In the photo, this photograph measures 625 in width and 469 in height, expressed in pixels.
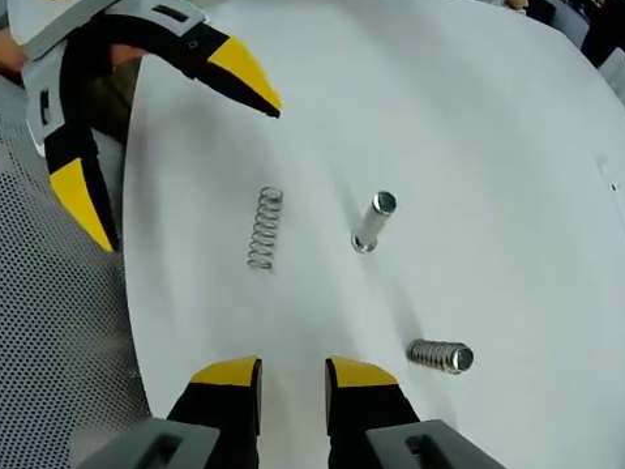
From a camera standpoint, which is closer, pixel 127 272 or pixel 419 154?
pixel 127 272

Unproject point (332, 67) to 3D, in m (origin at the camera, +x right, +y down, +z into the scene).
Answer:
(0.023, -0.168, 0.242)

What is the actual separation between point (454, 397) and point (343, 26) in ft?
1.301

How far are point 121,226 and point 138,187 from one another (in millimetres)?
36

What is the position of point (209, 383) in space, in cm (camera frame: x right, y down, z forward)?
(-3.3, 5.0, 7.8)

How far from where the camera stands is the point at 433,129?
215mm

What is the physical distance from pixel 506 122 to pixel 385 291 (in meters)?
0.239

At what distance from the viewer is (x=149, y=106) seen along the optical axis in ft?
0.746

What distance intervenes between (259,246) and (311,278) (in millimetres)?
40

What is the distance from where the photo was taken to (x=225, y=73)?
0.126 m

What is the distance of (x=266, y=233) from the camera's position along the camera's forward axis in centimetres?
18.0

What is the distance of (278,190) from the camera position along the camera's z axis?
19.1cm

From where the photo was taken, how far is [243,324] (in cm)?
15.9

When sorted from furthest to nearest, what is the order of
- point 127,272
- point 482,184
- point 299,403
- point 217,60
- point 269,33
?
point 269,33 → point 482,184 → point 127,272 → point 299,403 → point 217,60

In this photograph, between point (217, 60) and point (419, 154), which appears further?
point (419, 154)

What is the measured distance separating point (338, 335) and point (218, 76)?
16.5cm

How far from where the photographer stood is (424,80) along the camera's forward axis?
241 millimetres

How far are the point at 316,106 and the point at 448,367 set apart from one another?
0.214 m

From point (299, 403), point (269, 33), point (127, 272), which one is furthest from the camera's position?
point (269, 33)

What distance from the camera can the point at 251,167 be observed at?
197mm

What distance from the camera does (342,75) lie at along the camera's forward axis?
238 mm

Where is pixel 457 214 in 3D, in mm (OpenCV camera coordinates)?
(109, -15, 187)
